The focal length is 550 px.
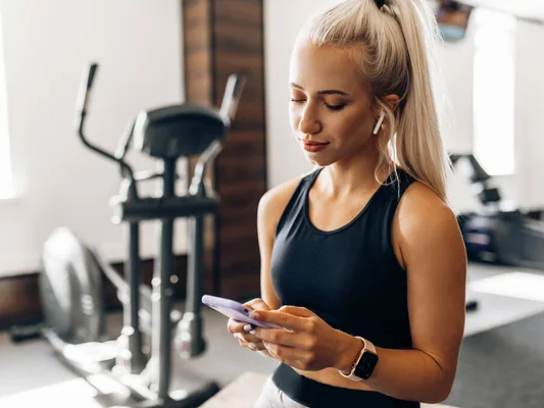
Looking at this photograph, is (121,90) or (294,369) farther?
(121,90)

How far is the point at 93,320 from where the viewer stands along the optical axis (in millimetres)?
2808

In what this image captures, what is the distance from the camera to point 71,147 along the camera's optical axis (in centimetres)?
379

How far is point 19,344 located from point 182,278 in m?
1.31

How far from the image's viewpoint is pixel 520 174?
282 inches

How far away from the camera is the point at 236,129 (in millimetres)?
4199

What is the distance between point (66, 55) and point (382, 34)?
328 cm

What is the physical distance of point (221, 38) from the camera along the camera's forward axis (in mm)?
4036

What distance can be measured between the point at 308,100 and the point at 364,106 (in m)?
0.10

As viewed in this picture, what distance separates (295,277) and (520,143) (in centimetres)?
695

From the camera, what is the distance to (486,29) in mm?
6723

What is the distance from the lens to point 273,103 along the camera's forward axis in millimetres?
4461

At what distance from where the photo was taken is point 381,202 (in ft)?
3.18

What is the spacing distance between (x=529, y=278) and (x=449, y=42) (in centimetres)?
281

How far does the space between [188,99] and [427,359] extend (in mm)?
3627

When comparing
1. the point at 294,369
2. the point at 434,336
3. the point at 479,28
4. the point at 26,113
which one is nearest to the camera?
the point at 434,336

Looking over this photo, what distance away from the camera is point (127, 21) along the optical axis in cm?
397

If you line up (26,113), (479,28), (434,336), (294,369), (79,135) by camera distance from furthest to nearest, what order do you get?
(479,28), (26,113), (79,135), (294,369), (434,336)

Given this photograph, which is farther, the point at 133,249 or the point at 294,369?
the point at 133,249

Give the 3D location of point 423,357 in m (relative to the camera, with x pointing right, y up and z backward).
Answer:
(0.25, -0.25, -0.91)

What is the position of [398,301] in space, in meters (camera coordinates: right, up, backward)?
(0.22, -0.17, -0.95)

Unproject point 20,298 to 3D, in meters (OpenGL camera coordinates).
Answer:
(-1.64, -0.62, -3.63)
